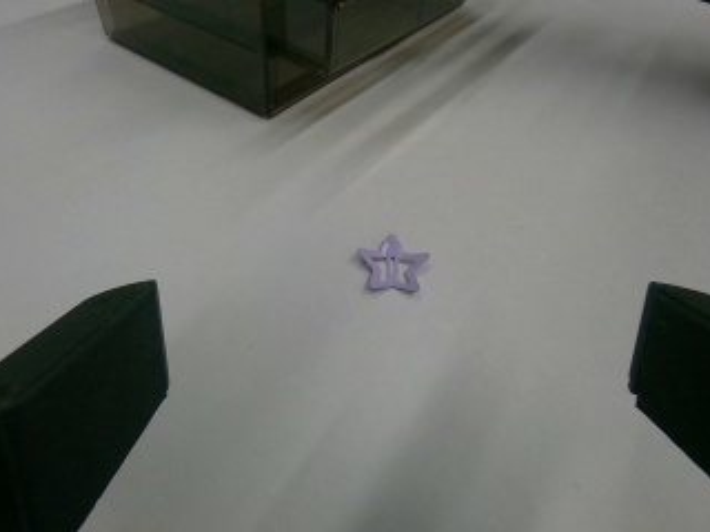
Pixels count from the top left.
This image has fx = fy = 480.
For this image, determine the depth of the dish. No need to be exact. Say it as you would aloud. Dish not found.
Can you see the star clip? Yes.
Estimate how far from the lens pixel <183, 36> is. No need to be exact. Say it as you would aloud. Ten inches.
